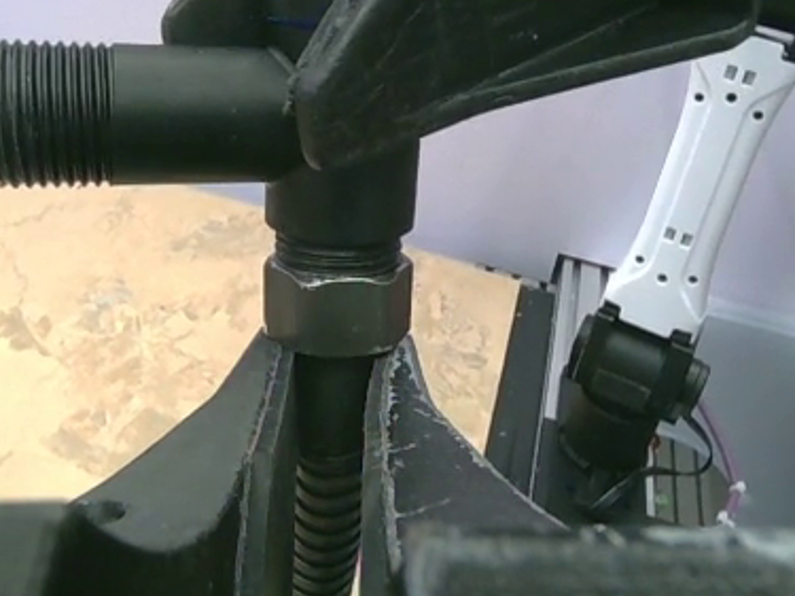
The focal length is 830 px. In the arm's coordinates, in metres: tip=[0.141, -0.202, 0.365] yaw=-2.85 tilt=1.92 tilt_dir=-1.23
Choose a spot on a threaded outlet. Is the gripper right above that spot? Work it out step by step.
Threaded outlet: at (41, 111)
Spot straight below the gripper: (336, 349)
Offset right in the image ≈ -0.043 m
Offset up in the image ≈ -0.016 m (measured in the arm's xy plane; from this camera angle, the point appears above the landing spot)
Image right, in the arm's axes = (cos(yaw), sin(yaw)) = (cos(-2.85), sin(-2.85)) = (-0.958, -0.287)
Image up, in the arm's axes = (-sin(yaw), cos(yaw)) = (0.287, -0.958)
Move = offset right · image right + offset up · image up = -0.043 · (-0.958, -0.287) + (-0.016) · (0.287, -0.958) = (0.037, 0.028) m
Goal = tip + move = (0.141, -0.202) + (0.037, 0.028) = (0.178, -0.174) m
Distance to move = √(0.037² + 0.028²) = 0.046 m
Lined up (within 0.02 m)? 0.046 ≥ 0.02, so no
